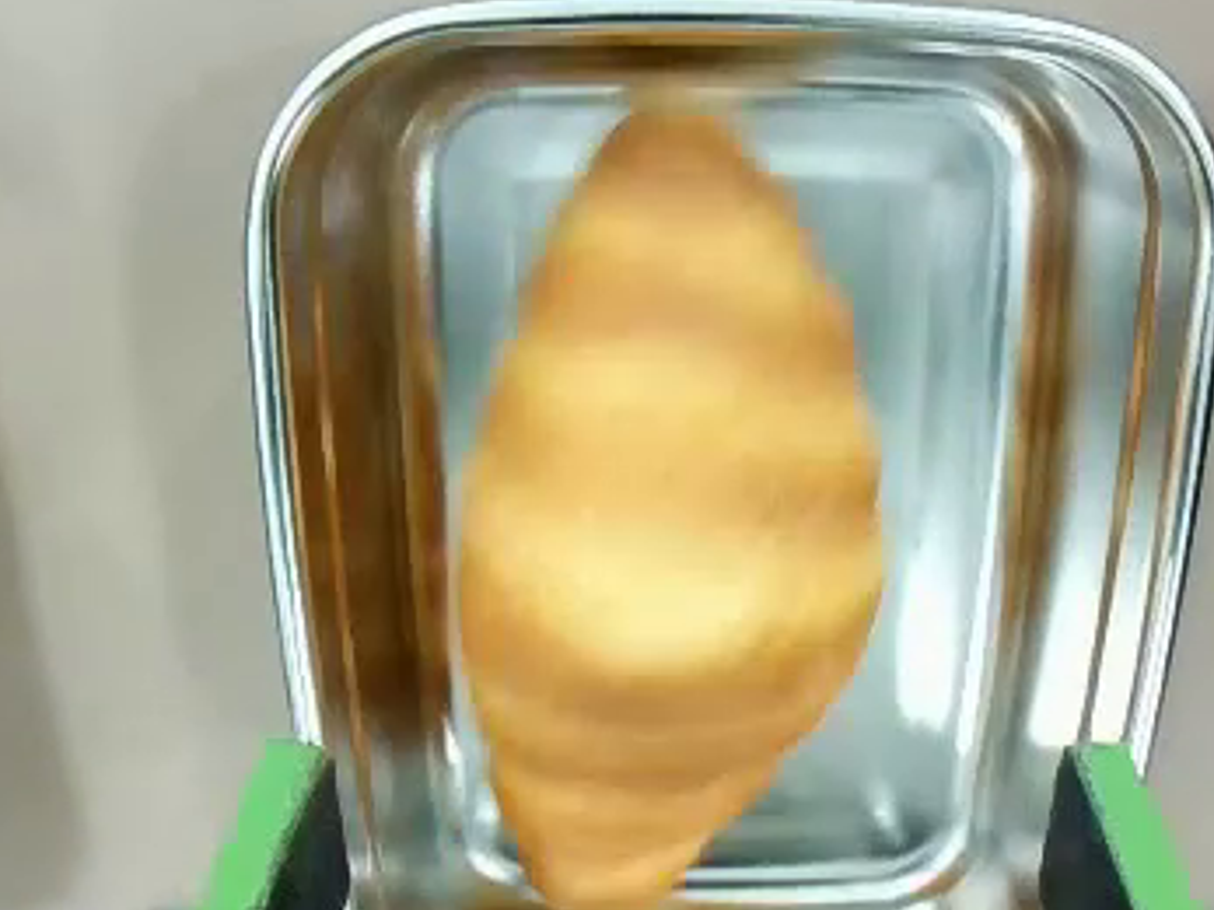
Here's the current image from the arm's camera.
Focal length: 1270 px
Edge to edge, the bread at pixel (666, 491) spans 6.2 centimetres.
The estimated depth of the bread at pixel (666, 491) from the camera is 17.0 centimetres.
